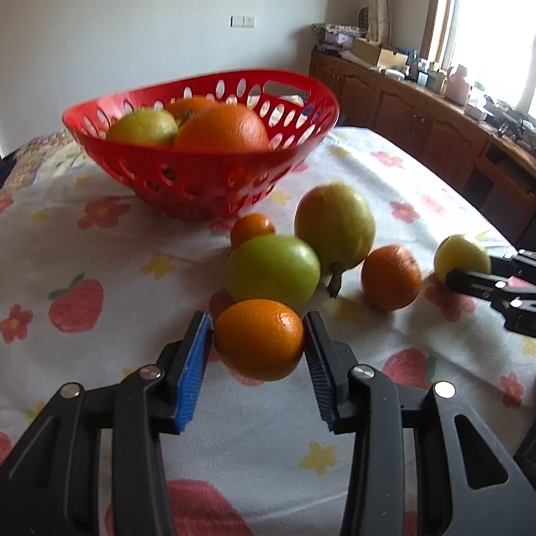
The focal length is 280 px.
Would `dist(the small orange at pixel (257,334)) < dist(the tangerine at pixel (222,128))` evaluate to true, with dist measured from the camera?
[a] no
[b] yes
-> [b]
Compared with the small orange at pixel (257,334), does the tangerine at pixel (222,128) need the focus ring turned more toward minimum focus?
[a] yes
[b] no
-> [b]
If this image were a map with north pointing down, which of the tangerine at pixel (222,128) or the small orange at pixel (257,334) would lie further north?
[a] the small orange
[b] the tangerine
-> [a]
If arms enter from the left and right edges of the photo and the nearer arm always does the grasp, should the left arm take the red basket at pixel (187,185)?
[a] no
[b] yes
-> [b]
